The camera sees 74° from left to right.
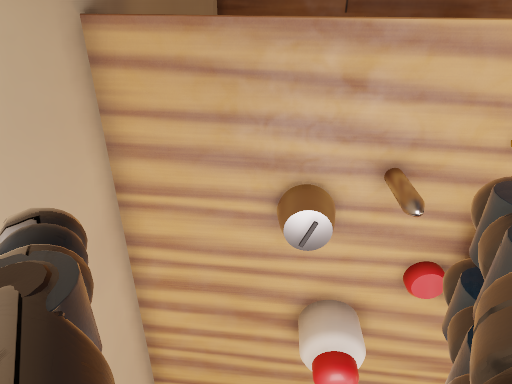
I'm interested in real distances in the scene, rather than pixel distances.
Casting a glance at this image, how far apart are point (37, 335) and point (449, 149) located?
0.42m

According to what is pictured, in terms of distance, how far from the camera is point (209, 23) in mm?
347

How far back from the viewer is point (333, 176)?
414mm

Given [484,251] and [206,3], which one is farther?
[206,3]

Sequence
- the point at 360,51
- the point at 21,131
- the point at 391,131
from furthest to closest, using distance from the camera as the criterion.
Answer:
the point at 391,131
the point at 360,51
the point at 21,131

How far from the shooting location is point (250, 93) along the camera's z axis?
0.38 m

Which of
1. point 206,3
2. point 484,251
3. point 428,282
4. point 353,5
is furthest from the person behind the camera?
point 353,5

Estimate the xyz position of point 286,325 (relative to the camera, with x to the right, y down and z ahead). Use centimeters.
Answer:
(4.8, 21.1, 53.8)

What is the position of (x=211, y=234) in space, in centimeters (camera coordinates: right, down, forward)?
(-6.1, 5.9, 46.8)

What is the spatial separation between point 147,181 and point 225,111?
14.0cm

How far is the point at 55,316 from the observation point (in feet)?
0.22

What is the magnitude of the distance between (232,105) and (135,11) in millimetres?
237

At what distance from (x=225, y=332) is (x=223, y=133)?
0.34m

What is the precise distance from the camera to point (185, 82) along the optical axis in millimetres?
376

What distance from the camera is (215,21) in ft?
1.13

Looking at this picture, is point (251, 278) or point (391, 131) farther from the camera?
point (251, 278)

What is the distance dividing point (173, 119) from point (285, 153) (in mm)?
137

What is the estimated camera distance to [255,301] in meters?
0.52

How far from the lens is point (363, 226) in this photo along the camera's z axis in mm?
443

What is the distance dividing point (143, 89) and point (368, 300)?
41.8cm

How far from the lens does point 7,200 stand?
270 mm

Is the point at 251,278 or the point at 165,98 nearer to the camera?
the point at 165,98

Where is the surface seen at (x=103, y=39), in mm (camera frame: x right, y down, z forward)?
(-163, -163, 362)
